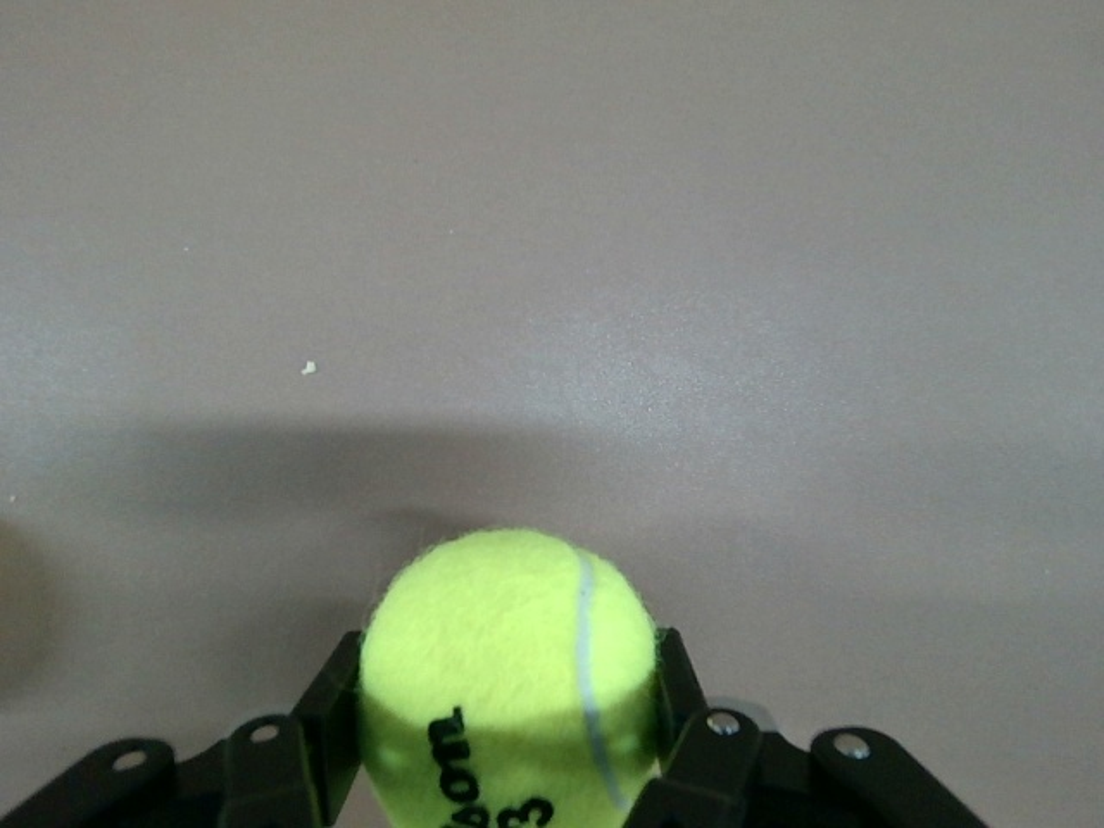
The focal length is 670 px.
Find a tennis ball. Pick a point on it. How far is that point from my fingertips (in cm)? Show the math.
Where the fingertips would meet: at (512, 659), depth ≈ 16.4 cm
Tennis ball: at (508, 651), depth ≈ 12.5 cm
Forward = object depth − fingertip depth = 12.5 − 16.4 = -3.9 cm
Right of the fingertips ≈ 0.2 cm
Down from the fingertips ≈ -1.6 cm
Total distance = √(forward² + right² + down²) = √((-3.9)² + 0.2² + (-1.6)²) = 4.2 cm
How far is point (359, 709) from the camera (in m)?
0.135
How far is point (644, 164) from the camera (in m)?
0.227
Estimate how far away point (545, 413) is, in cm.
22.6
